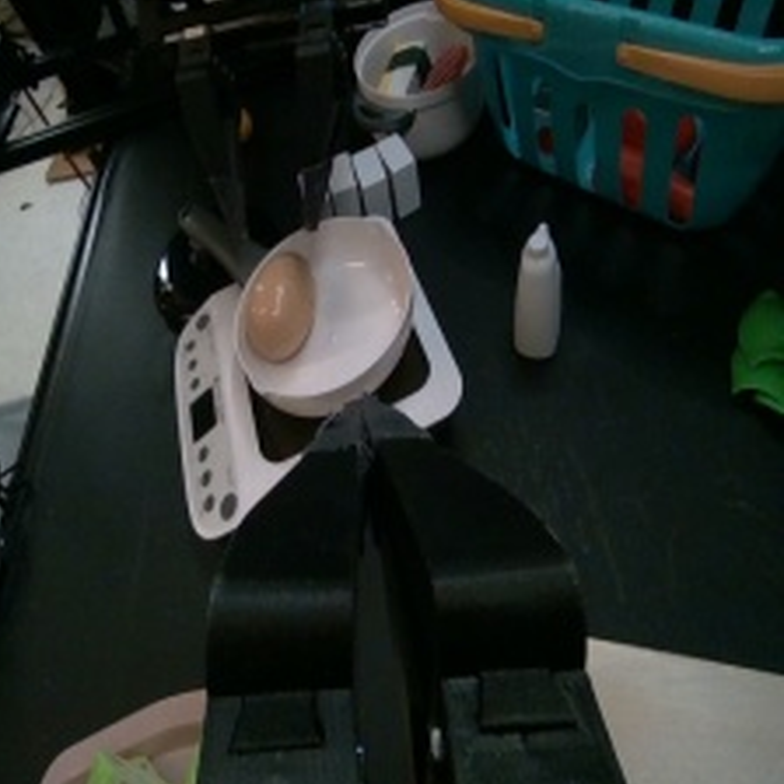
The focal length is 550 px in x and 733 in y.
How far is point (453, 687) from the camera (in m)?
0.074
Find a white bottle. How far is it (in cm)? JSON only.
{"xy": [540, 285], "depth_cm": 31.7}
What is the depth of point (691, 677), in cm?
16.2
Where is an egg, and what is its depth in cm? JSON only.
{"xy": [278, 320], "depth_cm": 32.9}
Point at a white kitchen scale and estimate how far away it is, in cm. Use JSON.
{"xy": [229, 460], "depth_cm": 33.1}
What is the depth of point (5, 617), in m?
0.347
